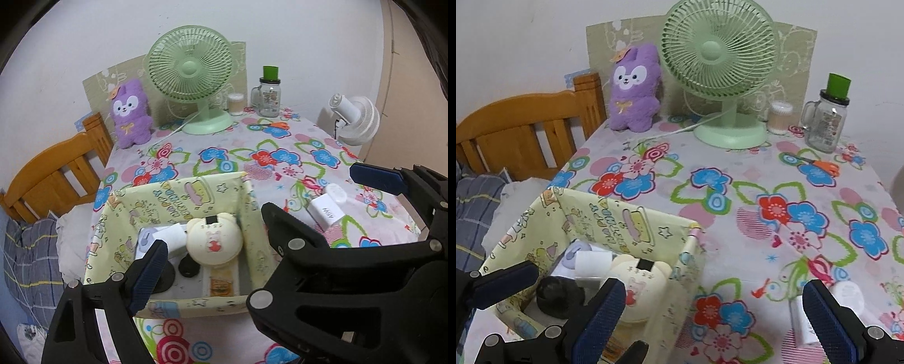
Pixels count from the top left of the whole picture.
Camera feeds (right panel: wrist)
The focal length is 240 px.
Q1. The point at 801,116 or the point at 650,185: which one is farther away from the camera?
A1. the point at 801,116

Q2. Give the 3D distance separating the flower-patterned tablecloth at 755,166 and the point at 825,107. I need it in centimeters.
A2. 22.1 centimetres

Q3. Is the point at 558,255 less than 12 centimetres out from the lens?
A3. no

